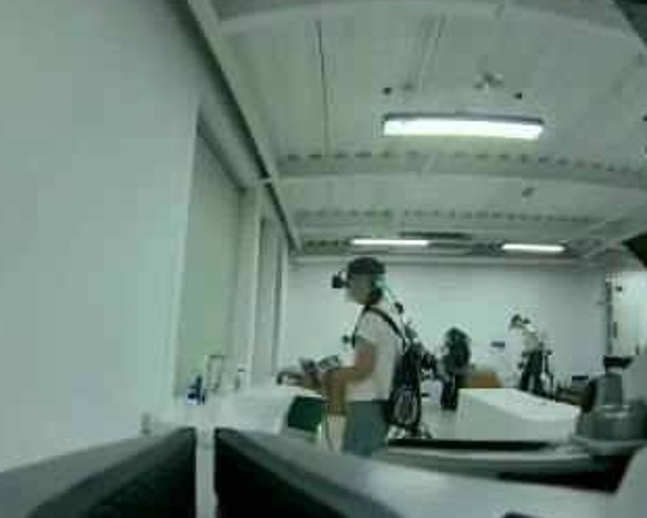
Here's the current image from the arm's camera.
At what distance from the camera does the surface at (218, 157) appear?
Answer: Around 7.7 ft.
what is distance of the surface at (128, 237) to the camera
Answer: Around 3.0 ft.
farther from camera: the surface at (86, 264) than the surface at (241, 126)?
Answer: No.
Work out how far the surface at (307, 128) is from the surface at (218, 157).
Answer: Around 2.7 ft.
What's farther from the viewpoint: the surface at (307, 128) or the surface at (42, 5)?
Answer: The surface at (307, 128).
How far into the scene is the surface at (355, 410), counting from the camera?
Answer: Around 5.1 ft.
